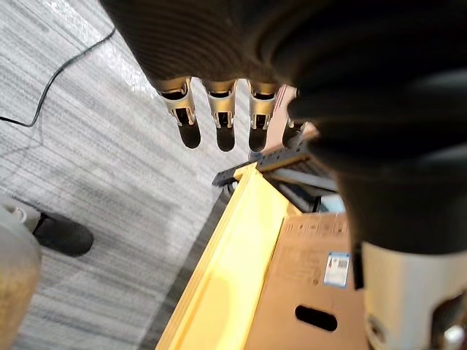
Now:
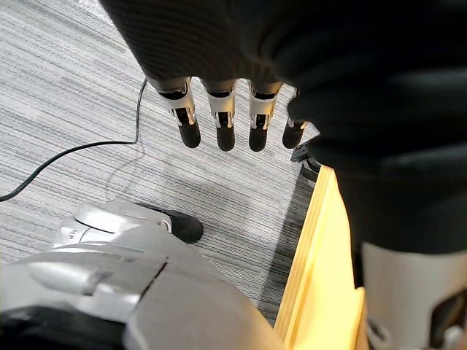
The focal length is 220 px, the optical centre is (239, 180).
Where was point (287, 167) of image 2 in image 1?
[208, 189]
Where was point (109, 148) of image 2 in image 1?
out of view
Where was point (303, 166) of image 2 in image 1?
[223, 192]
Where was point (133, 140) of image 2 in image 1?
[28, 123]
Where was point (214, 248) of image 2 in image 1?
[103, 265]
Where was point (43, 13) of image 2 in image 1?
out of view
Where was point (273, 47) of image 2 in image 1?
on the gripper
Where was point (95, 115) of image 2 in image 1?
out of view
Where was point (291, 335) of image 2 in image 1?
out of view
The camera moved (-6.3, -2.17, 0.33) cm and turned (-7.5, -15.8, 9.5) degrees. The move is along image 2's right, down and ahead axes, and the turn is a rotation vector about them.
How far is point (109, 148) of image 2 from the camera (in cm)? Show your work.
Match in image 1: out of view, so can't triangulate
Estimated depth ~ 53.4 cm
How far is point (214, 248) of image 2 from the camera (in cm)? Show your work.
Match in image 1: (103, 265)
Lens distortion: small
With the camera's turn undone = (103, 265) rotated by (7.5, 15.8, -9.5) degrees = (191, 240)
Disparity in x = 191 - 214 = -23 px
Pixels from centre = 191 - 239 = -48 px
Depth = (focal length * move right - pixels from centre * move ahead) / disparity = (220 * (-6.3) - (-48) * 0.33) / (-23) = (-1386 - (-15.84)) / (-23) = -1370.16 / (-23) = 59.6 cm
